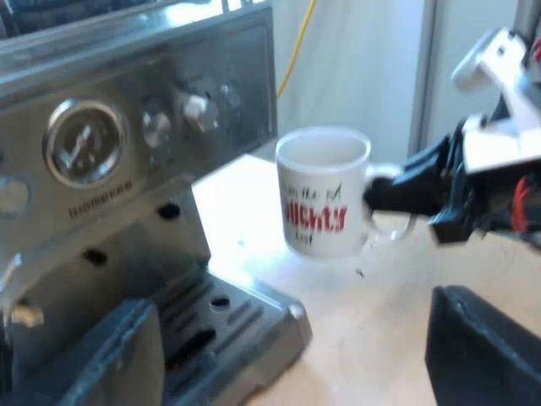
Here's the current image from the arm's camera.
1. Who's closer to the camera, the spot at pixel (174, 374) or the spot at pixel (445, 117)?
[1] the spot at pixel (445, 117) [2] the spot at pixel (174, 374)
[2]
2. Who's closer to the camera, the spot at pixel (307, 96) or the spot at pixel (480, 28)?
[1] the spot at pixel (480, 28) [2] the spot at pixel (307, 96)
[1]
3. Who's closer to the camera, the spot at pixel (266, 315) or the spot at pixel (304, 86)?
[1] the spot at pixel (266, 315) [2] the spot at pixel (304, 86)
[1]
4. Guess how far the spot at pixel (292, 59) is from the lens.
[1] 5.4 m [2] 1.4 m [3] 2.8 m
[2]
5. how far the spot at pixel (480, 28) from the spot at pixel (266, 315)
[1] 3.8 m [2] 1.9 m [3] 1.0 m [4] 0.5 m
[3]
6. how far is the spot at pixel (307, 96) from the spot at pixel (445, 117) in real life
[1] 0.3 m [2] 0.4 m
[2]
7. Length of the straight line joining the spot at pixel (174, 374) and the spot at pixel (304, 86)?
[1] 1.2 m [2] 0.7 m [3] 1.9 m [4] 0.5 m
[1]
